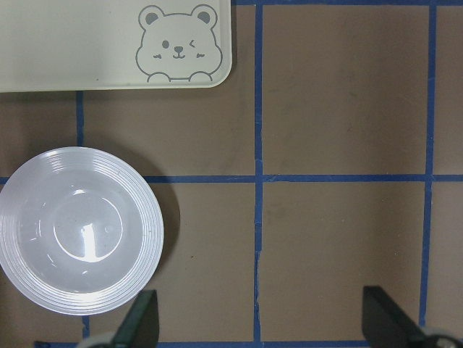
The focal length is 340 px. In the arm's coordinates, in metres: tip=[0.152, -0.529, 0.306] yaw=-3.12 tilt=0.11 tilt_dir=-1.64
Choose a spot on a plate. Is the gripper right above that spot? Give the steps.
Plate: at (82, 228)
Going straight down, the gripper lands at: (240, 214)
Offset right in the image ~ -0.220 m
Offset up in the image ~ -0.013 m
Image right, in the arm's axes = (cos(yaw), sin(yaw)) = (cos(-3.12), sin(-3.12)) = (-1.000, -0.022)
Image up, in the arm's axes = (-sin(yaw), cos(yaw)) = (0.022, -1.000)
Move = offset right * image right + offset up * image up = -0.220 * (-1.000, -0.022) + (-0.013) * (0.022, -1.000) = (0.220, 0.018) m
Target = tip + move = (0.152, -0.529) + (0.220, 0.018) = (0.372, -0.511) m
Distance to move = sqrt(0.220**2 + 0.018**2) = 0.221 m
Lined up (within 0.02 m)? 0.221 >= 0.02, so no
